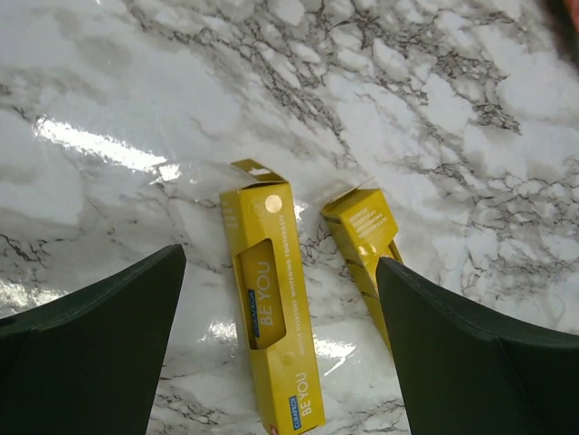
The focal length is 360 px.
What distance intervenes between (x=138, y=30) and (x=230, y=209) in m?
0.121

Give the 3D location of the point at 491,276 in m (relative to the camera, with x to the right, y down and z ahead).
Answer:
(0.192, 0.053, 0.338)

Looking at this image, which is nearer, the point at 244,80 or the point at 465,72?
the point at 244,80

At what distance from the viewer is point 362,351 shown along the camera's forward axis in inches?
11.11

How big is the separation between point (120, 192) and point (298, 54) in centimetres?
15.3

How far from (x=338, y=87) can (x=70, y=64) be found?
0.174 metres

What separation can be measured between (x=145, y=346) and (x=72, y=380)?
37 mm

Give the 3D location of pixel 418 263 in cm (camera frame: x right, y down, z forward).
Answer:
(10.8, 3.5, 30.1)

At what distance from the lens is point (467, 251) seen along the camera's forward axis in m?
0.324

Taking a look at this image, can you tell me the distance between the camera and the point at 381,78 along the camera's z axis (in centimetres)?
28.0

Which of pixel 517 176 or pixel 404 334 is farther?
pixel 517 176

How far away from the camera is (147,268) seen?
0.121m

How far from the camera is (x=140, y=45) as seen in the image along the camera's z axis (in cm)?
21.1

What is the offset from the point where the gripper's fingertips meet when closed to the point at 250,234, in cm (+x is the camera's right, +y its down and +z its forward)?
(-1.7, -1.2, 5.3)

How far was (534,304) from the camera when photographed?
36.5 cm

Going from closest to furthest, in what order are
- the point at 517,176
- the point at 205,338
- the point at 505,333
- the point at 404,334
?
the point at 505,333 < the point at 404,334 < the point at 205,338 < the point at 517,176

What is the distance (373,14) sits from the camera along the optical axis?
0.901ft

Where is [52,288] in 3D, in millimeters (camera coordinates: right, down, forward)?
(-136, 38, 198)

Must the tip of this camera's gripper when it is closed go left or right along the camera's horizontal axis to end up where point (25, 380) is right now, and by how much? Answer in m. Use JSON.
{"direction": "left", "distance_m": 0.041}

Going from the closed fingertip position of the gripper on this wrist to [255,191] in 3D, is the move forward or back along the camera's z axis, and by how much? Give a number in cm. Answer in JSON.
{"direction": "forward", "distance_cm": 5.4}

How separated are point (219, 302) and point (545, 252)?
34.3 centimetres

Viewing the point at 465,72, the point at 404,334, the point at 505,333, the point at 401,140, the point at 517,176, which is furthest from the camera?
the point at 517,176

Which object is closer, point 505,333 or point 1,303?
point 505,333

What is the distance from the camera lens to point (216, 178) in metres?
0.232

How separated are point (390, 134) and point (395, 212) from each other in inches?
2.48

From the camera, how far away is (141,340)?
111 mm

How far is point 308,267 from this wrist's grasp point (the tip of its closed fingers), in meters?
0.114
